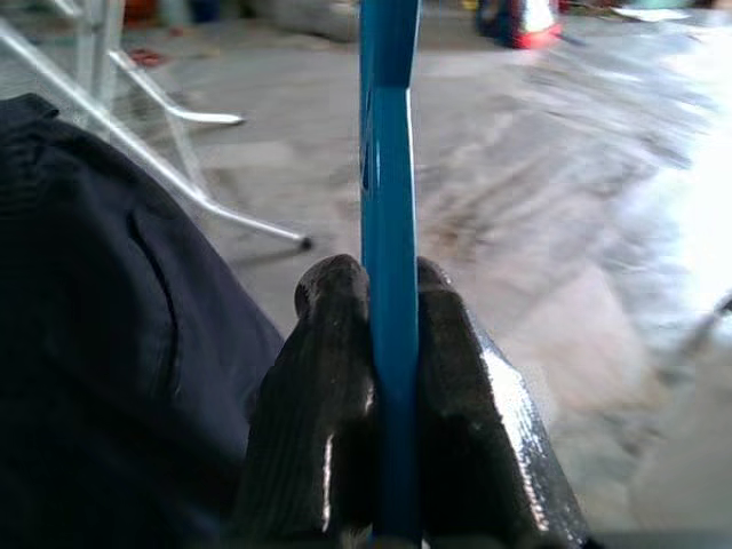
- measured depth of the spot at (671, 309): 100 centimetres
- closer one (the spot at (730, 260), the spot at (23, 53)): the spot at (23, 53)
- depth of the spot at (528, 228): 114 centimetres
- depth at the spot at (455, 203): 119 centimetres
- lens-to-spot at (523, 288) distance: 102 centimetres
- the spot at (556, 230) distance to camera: 114 centimetres
